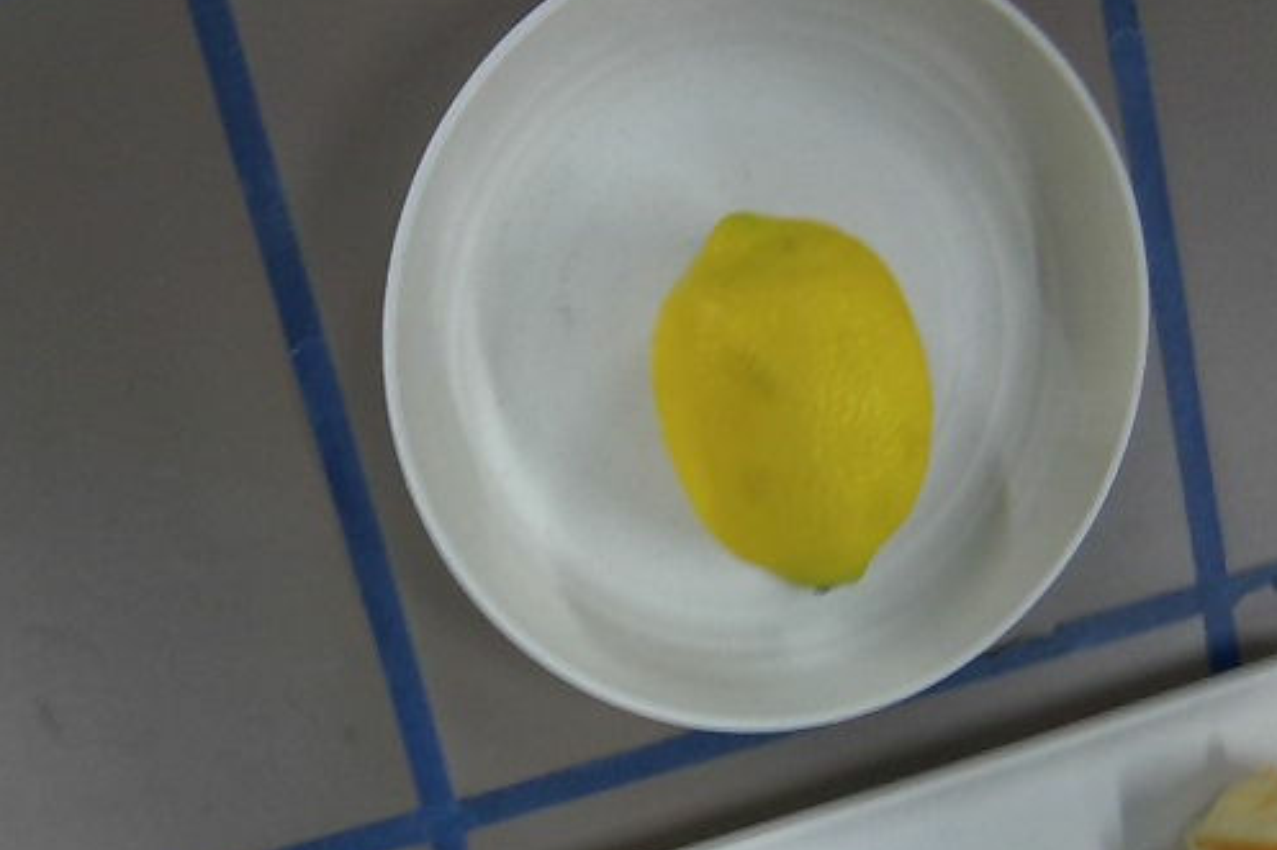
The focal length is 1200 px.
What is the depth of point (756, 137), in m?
0.312
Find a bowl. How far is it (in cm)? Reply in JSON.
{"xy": [849, 80], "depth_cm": 30.9}
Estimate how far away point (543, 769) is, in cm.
33.9
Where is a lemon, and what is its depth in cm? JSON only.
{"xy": [792, 389], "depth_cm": 26.2}
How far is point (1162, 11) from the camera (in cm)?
32.2
